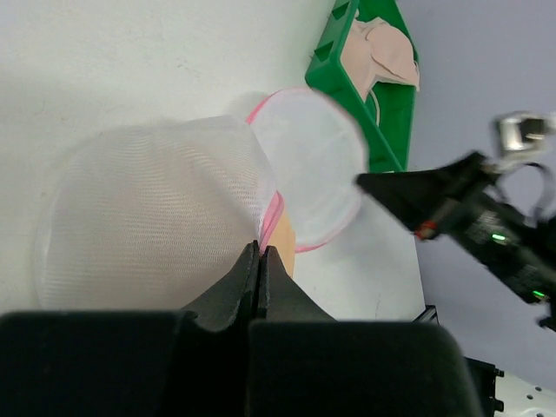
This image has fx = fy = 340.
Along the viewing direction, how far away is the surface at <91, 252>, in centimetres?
21.2 centimetres.
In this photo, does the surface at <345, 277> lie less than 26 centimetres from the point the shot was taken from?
No.
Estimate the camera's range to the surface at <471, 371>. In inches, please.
18.2 inches.
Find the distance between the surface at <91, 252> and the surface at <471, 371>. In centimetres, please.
49.9 centimetres.
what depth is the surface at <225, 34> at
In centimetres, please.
37.8 centimetres.
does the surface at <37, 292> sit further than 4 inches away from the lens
Yes.
